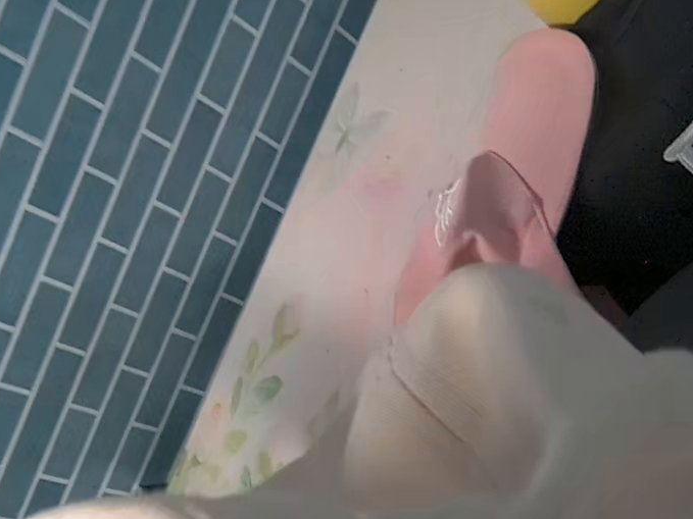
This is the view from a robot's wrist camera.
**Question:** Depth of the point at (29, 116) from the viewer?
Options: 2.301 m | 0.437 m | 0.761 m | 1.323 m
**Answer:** 0.761 m

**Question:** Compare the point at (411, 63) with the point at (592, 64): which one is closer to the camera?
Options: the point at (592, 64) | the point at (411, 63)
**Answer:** the point at (592, 64)

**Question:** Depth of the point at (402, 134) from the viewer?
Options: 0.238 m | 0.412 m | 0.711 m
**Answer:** 0.711 m

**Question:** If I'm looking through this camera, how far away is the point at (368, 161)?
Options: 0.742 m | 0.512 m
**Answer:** 0.742 m

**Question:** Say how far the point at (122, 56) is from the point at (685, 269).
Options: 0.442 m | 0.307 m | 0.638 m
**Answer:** 0.638 m

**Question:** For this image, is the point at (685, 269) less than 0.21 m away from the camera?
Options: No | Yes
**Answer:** No

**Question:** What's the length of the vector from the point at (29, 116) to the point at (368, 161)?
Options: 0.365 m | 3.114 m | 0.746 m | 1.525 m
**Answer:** 0.365 m

